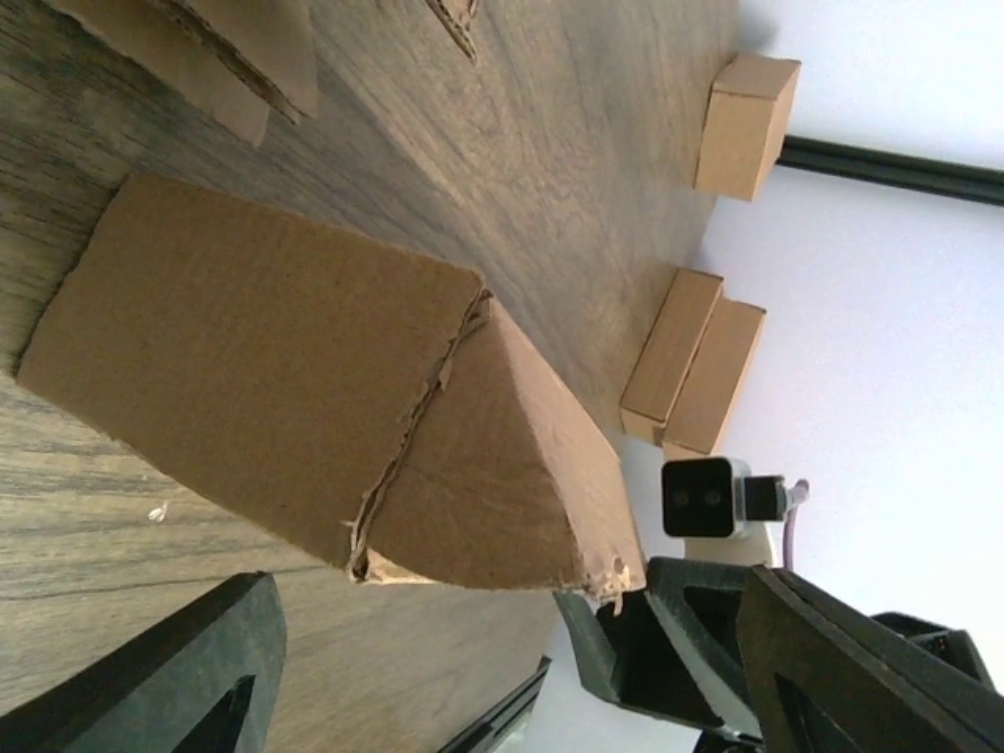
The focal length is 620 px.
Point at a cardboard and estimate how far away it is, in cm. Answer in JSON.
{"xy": [336, 383], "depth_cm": 10.3}
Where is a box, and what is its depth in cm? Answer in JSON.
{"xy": [755, 90], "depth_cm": 56.1}
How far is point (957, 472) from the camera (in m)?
0.685
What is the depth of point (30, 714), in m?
0.055
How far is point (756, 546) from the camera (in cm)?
31.7
